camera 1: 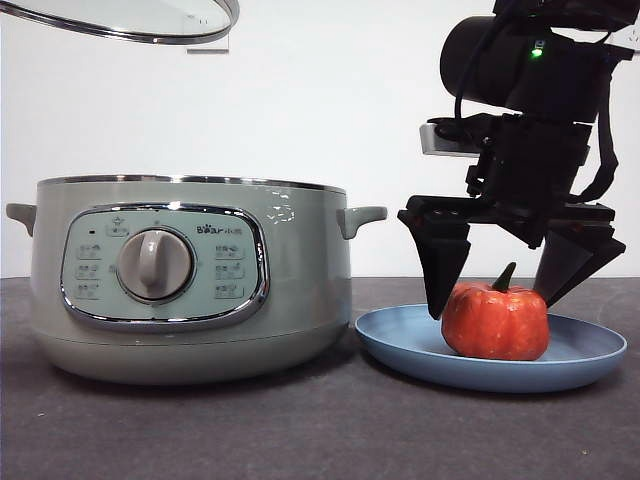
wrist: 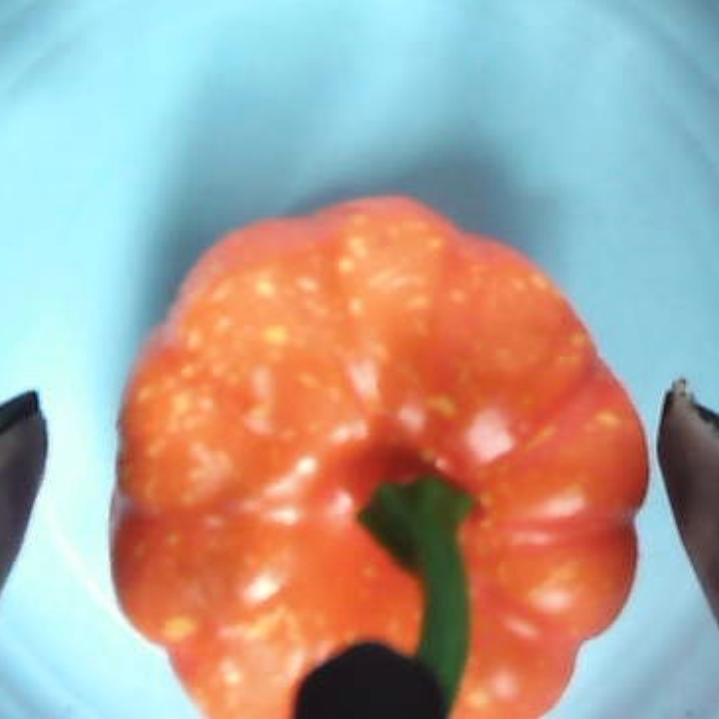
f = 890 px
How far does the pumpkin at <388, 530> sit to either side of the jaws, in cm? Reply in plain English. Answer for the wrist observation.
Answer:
Close to 0.4 centimetres right.
